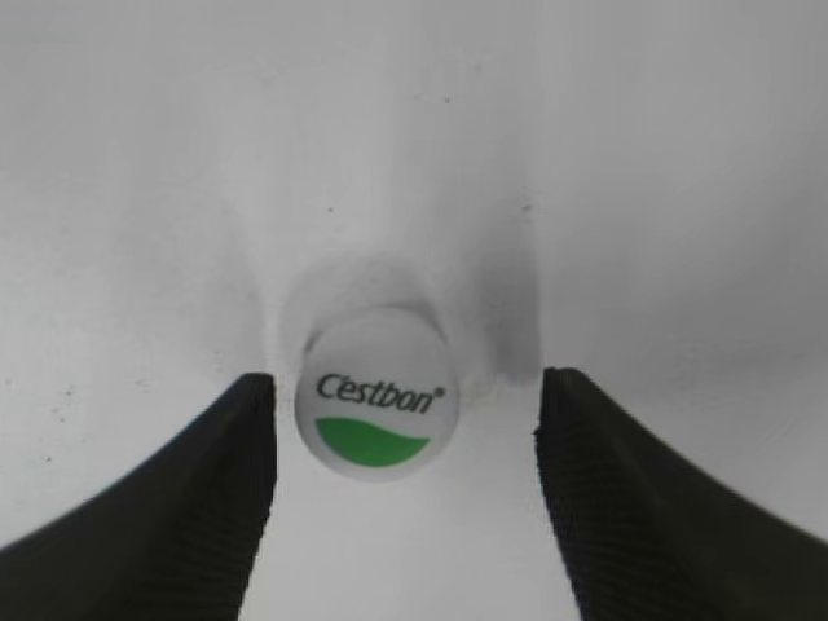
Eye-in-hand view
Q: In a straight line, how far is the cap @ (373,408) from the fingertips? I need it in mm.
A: I'd put it at 15 millimetres.
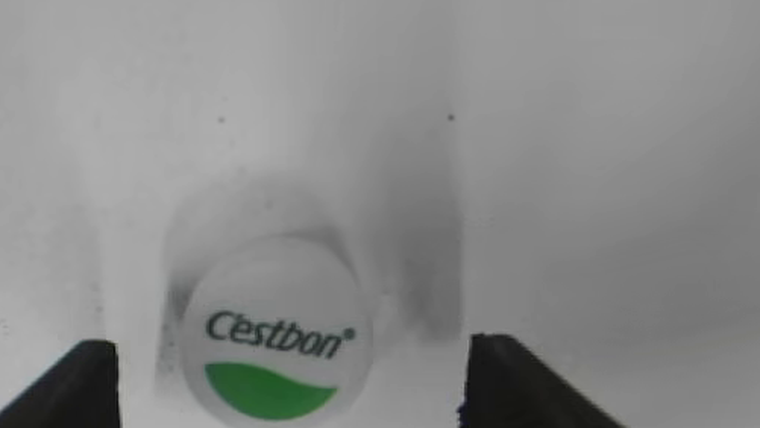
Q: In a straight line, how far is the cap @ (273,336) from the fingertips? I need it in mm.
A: I'd put it at 17 millimetres.
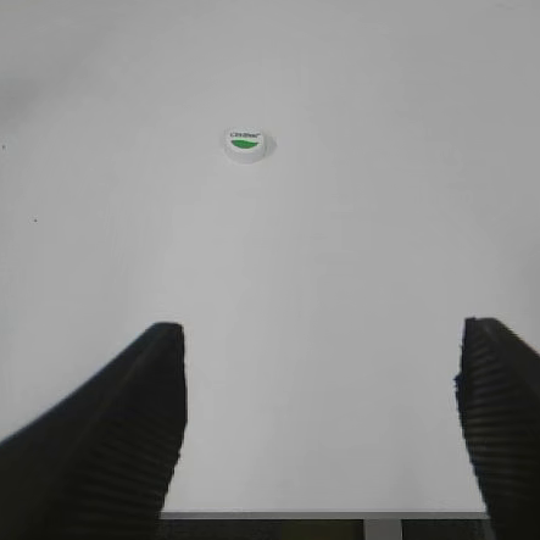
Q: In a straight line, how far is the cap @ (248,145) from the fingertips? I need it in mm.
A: I'd put it at 365 millimetres.
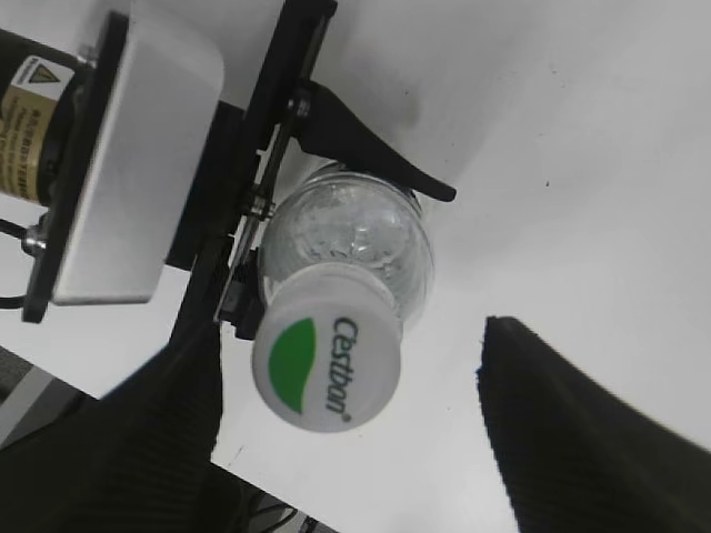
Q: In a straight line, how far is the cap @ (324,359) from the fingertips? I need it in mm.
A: I'd put it at 12 millimetres.
